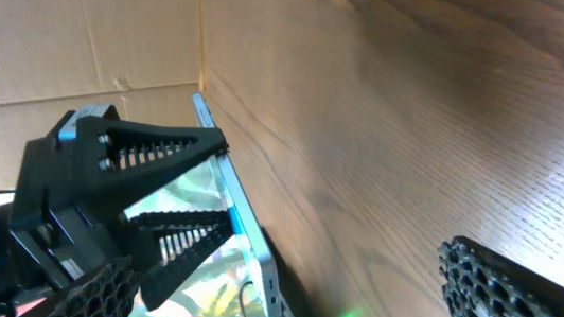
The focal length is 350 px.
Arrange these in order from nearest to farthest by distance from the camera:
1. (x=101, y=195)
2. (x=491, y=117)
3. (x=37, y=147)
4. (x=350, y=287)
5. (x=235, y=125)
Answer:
(x=101, y=195)
(x=37, y=147)
(x=491, y=117)
(x=350, y=287)
(x=235, y=125)

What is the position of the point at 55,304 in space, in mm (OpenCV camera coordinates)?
(-46, 29, 68)

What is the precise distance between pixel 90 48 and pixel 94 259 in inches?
25.08

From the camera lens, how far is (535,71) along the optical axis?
169 mm

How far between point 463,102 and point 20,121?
803 mm

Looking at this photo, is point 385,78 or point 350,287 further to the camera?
point 350,287

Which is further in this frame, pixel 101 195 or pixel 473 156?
pixel 473 156

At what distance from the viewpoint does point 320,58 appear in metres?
0.337

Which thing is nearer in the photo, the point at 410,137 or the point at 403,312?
the point at 410,137

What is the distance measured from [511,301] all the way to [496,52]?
0.521 ft

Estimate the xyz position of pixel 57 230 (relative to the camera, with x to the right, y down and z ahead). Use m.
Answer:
(-0.099, 0.032, 0.149)

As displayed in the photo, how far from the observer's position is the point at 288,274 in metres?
0.529

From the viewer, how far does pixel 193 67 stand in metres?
0.771

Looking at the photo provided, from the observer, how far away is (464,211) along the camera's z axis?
223 millimetres

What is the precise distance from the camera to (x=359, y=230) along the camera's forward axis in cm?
33.5

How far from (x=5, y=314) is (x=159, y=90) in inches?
26.00

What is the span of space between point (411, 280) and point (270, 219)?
30.4 centimetres

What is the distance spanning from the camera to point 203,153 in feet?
0.600

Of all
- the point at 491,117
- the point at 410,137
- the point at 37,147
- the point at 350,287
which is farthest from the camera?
the point at 350,287

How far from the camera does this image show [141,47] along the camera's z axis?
70.3 centimetres

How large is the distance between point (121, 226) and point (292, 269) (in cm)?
33.3

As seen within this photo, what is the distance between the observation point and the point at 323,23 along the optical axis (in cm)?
32.0

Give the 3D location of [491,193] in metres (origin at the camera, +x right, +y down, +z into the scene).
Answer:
(0.123, 0.021, 0.204)
